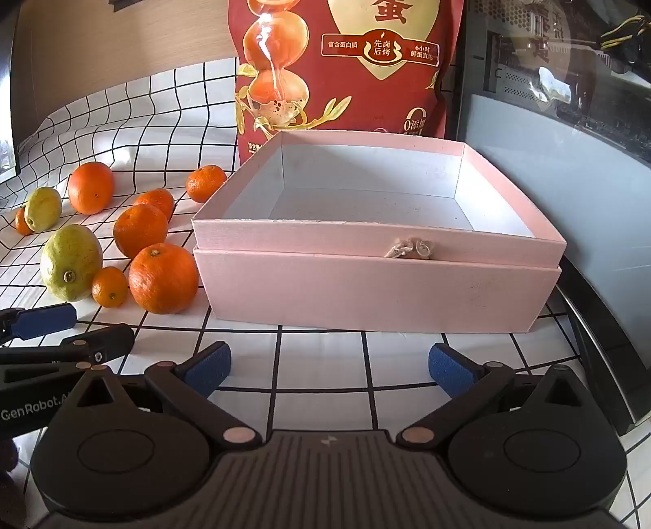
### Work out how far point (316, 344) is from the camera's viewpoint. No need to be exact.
16 cm.

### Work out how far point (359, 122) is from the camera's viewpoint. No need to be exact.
28 cm.

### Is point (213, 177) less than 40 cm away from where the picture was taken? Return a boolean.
True

